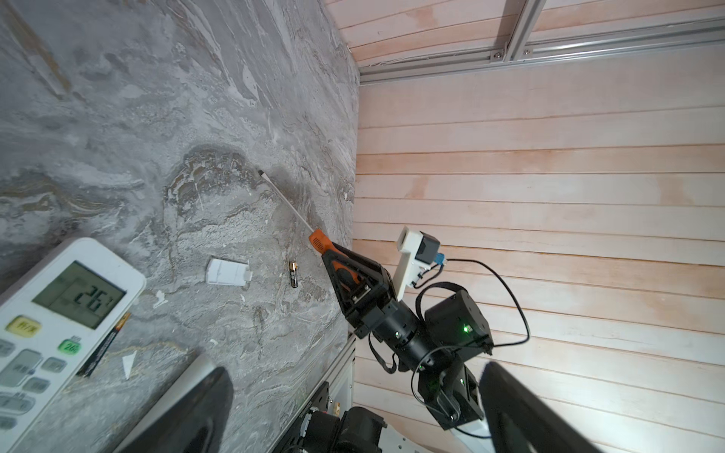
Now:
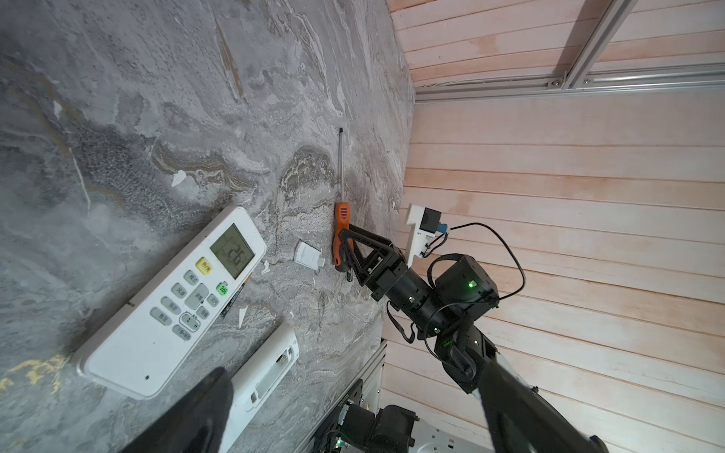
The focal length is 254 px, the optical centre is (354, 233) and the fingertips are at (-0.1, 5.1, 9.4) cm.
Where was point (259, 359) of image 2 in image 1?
[163, 408]
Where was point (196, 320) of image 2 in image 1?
[24, 398]
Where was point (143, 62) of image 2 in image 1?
out of view
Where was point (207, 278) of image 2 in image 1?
[34, 340]
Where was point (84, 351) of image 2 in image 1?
out of view
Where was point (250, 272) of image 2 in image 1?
[123, 314]
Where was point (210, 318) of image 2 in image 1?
[53, 387]
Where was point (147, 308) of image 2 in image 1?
out of view
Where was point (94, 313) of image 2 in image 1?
out of view
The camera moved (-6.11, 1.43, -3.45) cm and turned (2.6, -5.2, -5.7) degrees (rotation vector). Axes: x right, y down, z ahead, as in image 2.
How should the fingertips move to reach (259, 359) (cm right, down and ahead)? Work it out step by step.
Same point in image 1: (163, 408)
Lens distortion: small
With the camera's turn undone = (163, 408) rotated by (-2.6, 5.2, 5.7) degrees = (176, 395)
Parallax in x = 176 − 259 = -83 px
Pixels from centre = 176 − 354 = -178 px
Depth = (focal length × move right − pixels from centre × move ahead) ÷ parallax = (254 × (-6.11) − (-178) × (-3.45)) ÷ (-83) = (-1551.94 − 614.1) ÷ (-83) = -2166.04 ÷ (-83) = 26.1 cm
Right of the camera ≈ -9.7 cm
Down from the camera ≈ 12.0 cm
Offset = (right, down, depth) − fingertips = (-9.7, 12.0, 26.1) − (-0.1, 5.1, 9.4) = (-9.6, 6.9, 16.7) cm
Between the fingers? no
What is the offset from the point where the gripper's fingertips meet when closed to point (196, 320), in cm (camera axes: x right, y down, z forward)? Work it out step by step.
Same point in image 1: (24, 398)
Lens distortion: small
With the camera's turn undone = (24, 398) rotated by (-2.6, 5.2, 5.7) degrees = (59, 366)
Parallax in x = 59 − 196 = -137 px
Pixels from centre = 59 − 354 = -295 px
Depth = (focal length × move right − pixels from centre × move ahead) ÷ parallax = (254 × (-6.11) − (-295) × (-3.45)) ÷ (-137) = (-1551.94 − 1017.75) ÷ (-137) = -2569.69 ÷ (-137) = 18.8 cm
Right of the camera ≈ -11.7 cm
Down from the camera ≈ 6.0 cm
Offset = (right, down, depth) − fingertips = (-11.7, 6.0, 18.8) − (-0.1, 5.1, 9.4) = (-11.6, 0.9, 9.4) cm
Between the fingers? no
